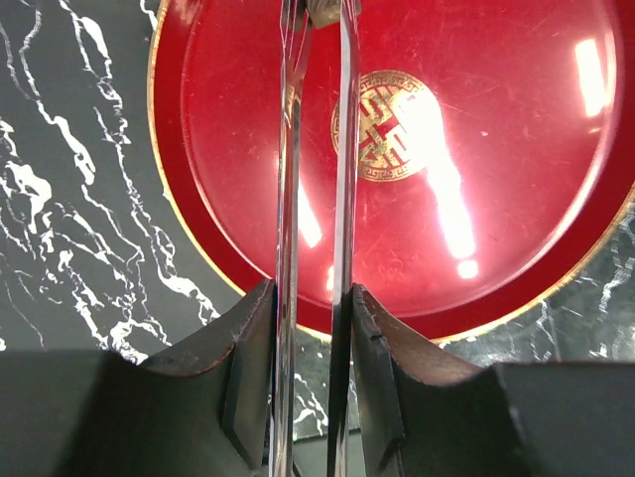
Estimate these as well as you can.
[request] Of the gripper's right or left sides in the wrist camera view, which one lacks the gold printed emblem?
[reply] left
[request] As the wrist camera sees it, which direction, right or left, takes the gripper away from contact with the gold printed emblem?
[reply] left
